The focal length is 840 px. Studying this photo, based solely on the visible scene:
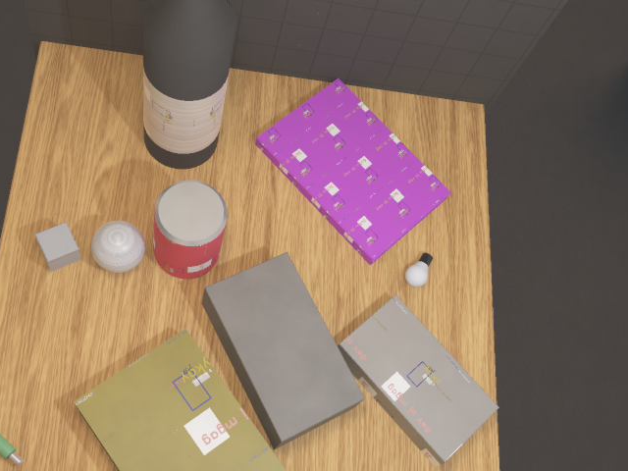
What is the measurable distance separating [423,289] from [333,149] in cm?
20.3

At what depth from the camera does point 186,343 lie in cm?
88.2

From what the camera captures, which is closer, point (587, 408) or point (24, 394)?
point (24, 394)

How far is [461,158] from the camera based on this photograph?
1071mm

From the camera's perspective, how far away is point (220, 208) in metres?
0.864

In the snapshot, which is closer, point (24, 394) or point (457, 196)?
point (24, 394)

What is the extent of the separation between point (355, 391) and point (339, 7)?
0.423 m

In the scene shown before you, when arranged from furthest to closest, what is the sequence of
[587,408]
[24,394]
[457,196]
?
[587,408]
[457,196]
[24,394]

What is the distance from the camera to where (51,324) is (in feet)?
2.946

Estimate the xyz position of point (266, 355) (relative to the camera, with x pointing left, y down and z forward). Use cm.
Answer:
(4.9, 12.4, 86.8)

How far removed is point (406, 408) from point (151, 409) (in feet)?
0.878

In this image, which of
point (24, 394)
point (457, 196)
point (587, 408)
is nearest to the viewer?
point (24, 394)

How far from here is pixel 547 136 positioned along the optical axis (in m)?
2.097

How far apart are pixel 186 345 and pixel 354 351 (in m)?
0.180

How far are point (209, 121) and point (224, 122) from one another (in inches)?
4.67

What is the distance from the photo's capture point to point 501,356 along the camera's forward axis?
6.068 ft

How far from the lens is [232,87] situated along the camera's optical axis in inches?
41.26

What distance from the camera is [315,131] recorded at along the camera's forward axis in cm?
102.7

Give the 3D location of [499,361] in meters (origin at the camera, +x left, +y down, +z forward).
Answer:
(-0.412, 0.279, 1.844)

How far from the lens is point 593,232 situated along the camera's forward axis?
2.016m

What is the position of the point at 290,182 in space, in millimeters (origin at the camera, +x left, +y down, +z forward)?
(28, -65, 1013)

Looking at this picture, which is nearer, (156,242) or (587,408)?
(156,242)

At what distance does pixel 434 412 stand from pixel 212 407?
0.778ft
